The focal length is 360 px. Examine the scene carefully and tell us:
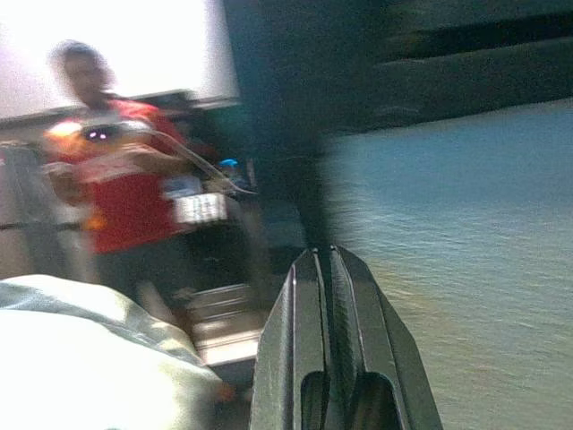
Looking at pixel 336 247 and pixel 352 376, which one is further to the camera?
pixel 336 247

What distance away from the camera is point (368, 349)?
69 mm

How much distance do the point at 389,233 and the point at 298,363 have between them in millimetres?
55

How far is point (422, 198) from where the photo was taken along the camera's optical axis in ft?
0.342

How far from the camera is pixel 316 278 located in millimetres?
83

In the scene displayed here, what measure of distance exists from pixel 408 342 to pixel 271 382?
0.028m

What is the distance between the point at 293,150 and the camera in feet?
0.344

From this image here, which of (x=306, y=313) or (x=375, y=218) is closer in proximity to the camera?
(x=306, y=313)

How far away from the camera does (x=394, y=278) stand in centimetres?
11.1

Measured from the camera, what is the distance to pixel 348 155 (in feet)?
0.347

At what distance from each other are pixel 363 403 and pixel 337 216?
5.1 cm

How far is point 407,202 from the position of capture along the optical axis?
0.106 meters

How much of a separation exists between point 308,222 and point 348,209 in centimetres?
1.3

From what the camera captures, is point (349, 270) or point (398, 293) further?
point (398, 293)

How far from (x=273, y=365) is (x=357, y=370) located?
0.016 meters

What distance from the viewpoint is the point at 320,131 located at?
0.104m

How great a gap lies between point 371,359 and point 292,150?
6.0 cm

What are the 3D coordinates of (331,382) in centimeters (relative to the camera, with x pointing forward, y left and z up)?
(7.4, -0.9, -3.6)

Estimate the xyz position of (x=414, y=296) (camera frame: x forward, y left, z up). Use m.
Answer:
(0.114, -0.039, -0.027)

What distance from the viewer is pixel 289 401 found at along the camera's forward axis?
61 mm

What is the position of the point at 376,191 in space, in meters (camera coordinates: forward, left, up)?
(0.107, -0.026, 0.006)
